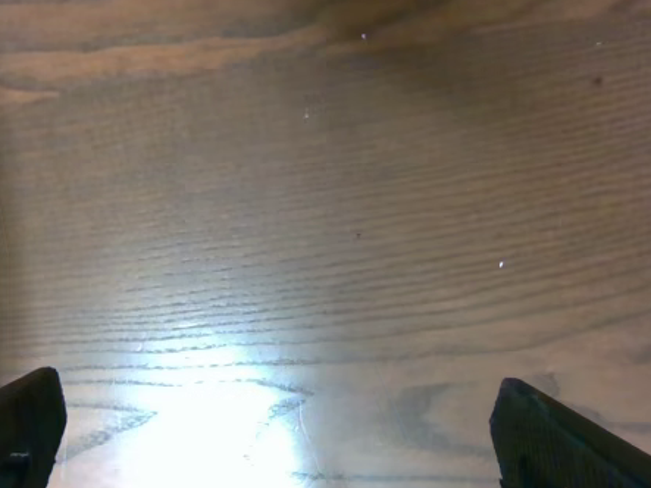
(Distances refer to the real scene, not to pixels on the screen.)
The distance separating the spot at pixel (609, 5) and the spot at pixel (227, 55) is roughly 19.0 cm.
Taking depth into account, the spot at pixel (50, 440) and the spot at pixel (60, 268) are 19.2 cm apart.
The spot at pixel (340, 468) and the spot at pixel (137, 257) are 16.5 cm apart.
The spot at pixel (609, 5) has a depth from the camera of 24.6 cm.
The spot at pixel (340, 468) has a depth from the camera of 27.4 cm.
